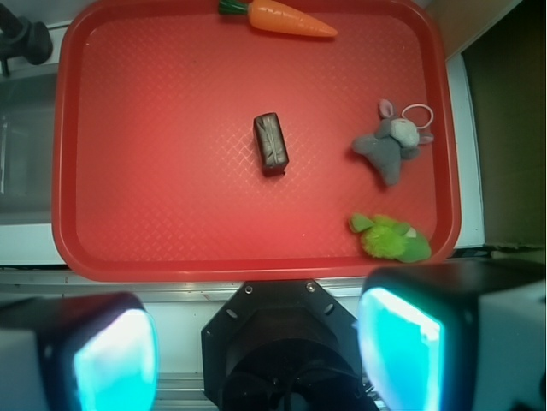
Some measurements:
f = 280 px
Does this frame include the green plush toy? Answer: Yep
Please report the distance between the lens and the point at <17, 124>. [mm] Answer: 291
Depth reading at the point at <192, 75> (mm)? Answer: 291
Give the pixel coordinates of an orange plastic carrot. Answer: <286, 17>
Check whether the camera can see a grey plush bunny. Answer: Yep
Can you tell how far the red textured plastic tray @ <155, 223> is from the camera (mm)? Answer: 280
